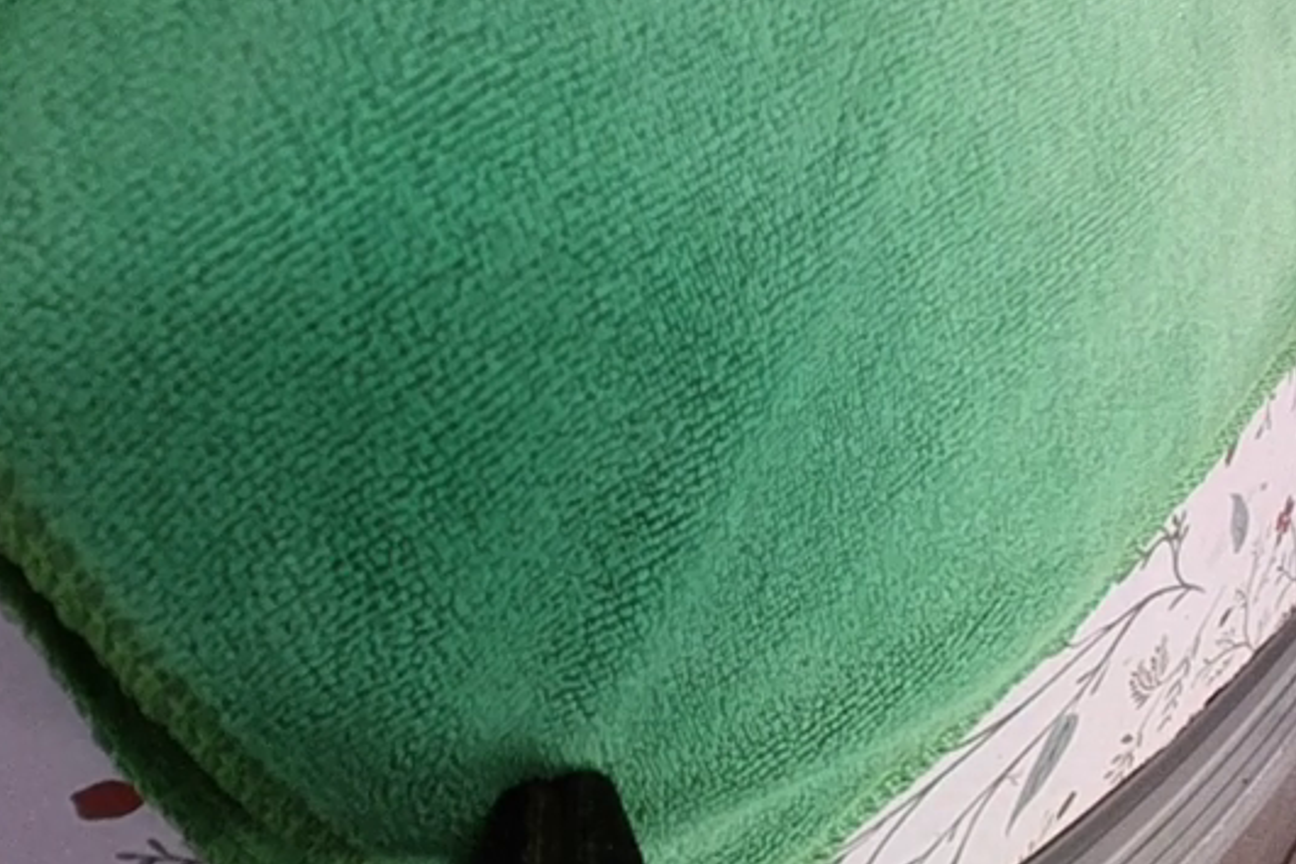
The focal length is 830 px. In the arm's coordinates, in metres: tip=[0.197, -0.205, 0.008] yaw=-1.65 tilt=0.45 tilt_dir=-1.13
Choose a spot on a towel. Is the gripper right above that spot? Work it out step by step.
Towel: pixel (496, 301)
Where the gripper would land: (558, 810)
Gap right in the image ~ -0.006 m
Gap up in the image ~ 0.063 m
Image right, in the arm's axes = (cos(yaw), sin(yaw)) = (cos(-1.65), sin(-1.65)) = (-0.079, -0.997)
Image up, in the arm's axes = (-sin(yaw), cos(yaw)) = (0.997, -0.079)
Move = gap right * image right + gap up * image up = -0.006 * (-0.079, -0.997) + 0.063 * (0.997, -0.079) = (0.063, 0.001) m
Goal = tip + move = (0.197, -0.205) + (0.063, 0.001) = (0.260, -0.204) m
Distance to move = sqrt(0.063**2 + 0.001**2) = 0.063 m
Lined up (within 0.02 m)? 0.063 >= 0.02, so no
